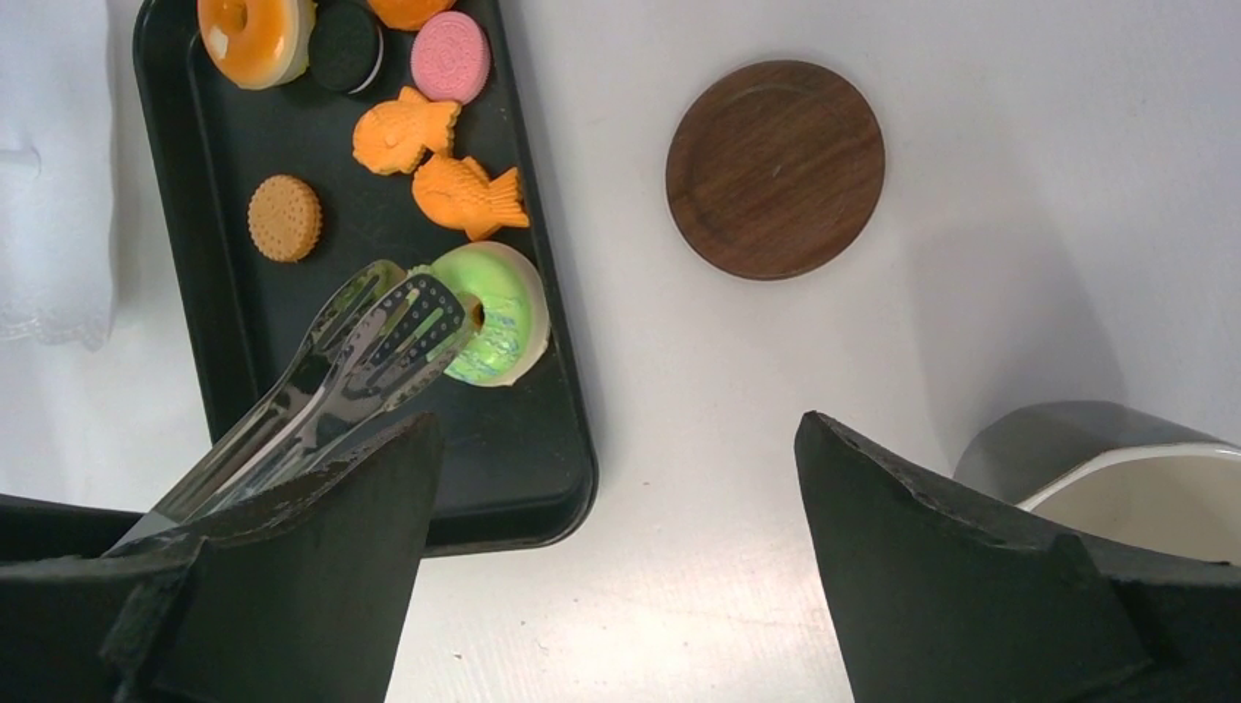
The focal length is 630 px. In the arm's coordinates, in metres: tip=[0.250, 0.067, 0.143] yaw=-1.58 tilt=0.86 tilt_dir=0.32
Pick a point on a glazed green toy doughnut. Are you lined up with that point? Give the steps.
Glazed green toy doughnut: at (511, 330)
Going straight down, the gripper lands at: (732, 361)
Error right in the image: about -0.094 m
Error up in the image: about 0.013 m
Image right, in the arm's axes = (cos(yaw), sin(yaw)) = (cos(-1.58), sin(-1.58)) = (-0.009, -1.000)
Image up, in the arm's axes = (-sin(yaw), cos(yaw)) = (1.000, -0.009)
Move = error right * image right + error up * image up = -0.094 * (-0.009, -1.000) + 0.013 * (1.000, -0.009) = (0.014, 0.094) m
Target = tip + move = (0.250, 0.067) + (0.014, 0.094) = (0.264, 0.161) m
Length of the move = sqrt(0.014^2 + 0.094^2) = 0.095 m
Lined up (within 0.02 m)? 0.095 >= 0.02, so no
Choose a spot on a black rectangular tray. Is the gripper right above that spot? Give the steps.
Black rectangular tray: at (507, 454)
Going straight down, the gripper lands at: (732, 361)
Error right in the image: about -0.115 m
Error up in the image: about -0.052 m
Image right, in the arm's axes = (cos(yaw), sin(yaw)) = (cos(-1.58), sin(-1.58)) = (-0.009, -1.000)
Image up, in the arm's axes = (-sin(yaw), cos(yaw)) = (1.000, -0.009)
Move = error right * image right + error up * image up = -0.115 * (-0.009, -1.000) + (-0.052) * (1.000, -0.009) = (-0.051, 0.115) m
Target = tip + move = (0.250, 0.067) + (-0.051, 0.115) = (0.199, 0.182) m
Length of the move = sqrt((-0.051)^2 + 0.115^2) = 0.126 m
Lined up (within 0.02 m)? 0.126 >= 0.02, so no
